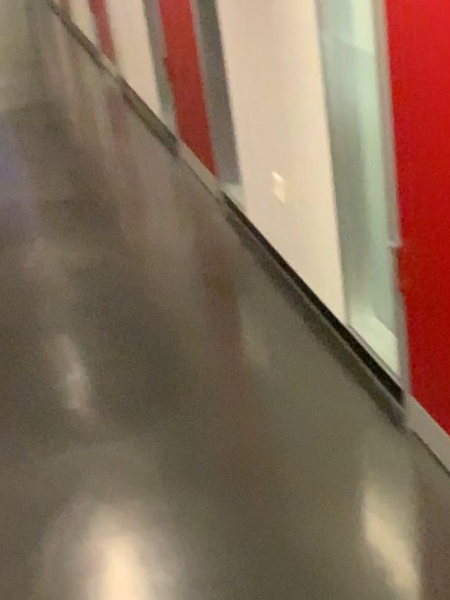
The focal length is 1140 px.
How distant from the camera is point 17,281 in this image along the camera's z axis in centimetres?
437

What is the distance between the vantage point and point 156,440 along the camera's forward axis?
3009 millimetres

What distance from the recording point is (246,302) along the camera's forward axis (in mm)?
3879

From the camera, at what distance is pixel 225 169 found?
4.92m

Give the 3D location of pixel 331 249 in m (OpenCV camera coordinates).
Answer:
(0.32, -0.15, 3.45)

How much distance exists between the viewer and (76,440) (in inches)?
121

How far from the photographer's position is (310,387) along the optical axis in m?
3.18

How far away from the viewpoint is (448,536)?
7.82 feet

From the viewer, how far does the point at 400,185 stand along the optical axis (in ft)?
8.53

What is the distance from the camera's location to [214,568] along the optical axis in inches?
94.9
